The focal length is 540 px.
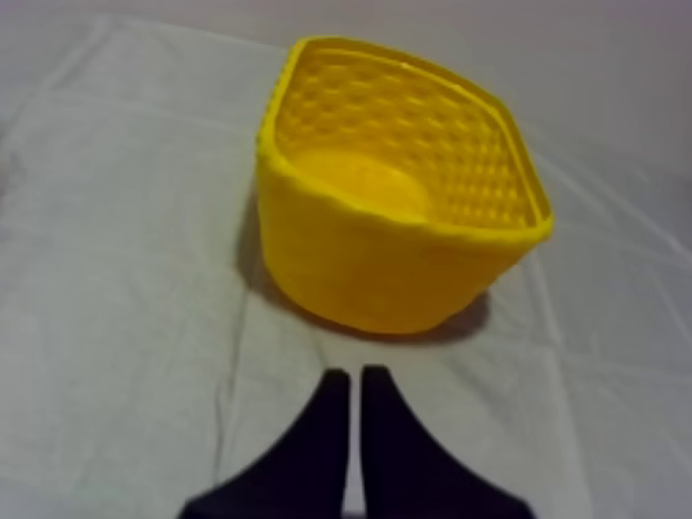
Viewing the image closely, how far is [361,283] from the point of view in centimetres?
29.2

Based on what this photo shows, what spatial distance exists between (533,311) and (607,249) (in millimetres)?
155

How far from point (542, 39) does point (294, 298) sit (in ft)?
1.533

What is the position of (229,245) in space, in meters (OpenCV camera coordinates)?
(-0.079, -0.010, 0.359)

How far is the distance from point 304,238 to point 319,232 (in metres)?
0.012

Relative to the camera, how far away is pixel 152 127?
0.428 metres

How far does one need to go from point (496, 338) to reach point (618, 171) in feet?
1.288

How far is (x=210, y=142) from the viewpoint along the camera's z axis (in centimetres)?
43.3

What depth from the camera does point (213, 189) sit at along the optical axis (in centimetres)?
39.3

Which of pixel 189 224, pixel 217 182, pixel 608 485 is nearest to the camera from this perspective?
pixel 608 485

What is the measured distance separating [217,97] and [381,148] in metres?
0.168

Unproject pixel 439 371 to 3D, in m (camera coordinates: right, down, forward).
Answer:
(0.059, 0.071, 0.329)

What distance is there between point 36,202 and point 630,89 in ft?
2.219

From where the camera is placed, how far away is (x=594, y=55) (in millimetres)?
585

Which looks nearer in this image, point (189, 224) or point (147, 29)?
point (189, 224)

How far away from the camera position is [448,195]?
1.408 ft

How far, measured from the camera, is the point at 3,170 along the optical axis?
13.66 inches

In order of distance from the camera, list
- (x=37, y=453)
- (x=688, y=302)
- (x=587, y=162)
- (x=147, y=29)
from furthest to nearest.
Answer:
(x=587, y=162) > (x=147, y=29) > (x=688, y=302) > (x=37, y=453)

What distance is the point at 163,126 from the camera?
43.5cm

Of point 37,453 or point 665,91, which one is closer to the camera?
point 37,453

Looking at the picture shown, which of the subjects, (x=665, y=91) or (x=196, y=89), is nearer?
(x=196, y=89)

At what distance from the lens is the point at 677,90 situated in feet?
1.967

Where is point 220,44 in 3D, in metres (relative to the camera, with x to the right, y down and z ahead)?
(-0.145, -0.243, 0.565)
